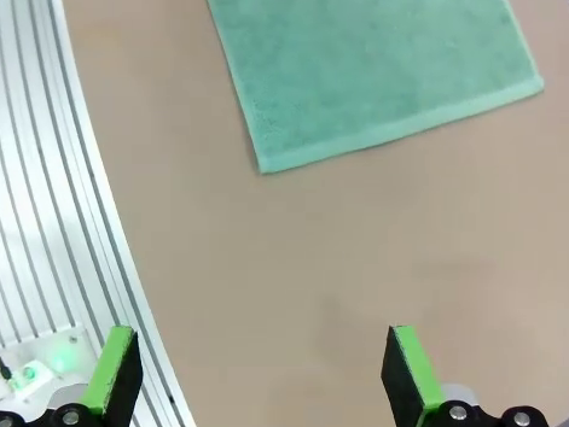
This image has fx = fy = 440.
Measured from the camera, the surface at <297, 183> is 0.404 meters away.
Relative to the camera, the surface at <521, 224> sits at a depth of 0.429 meters.
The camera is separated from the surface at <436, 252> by 0.418 meters.
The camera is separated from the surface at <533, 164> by 0.432 meters.
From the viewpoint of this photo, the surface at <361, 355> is 0.410 meters away.
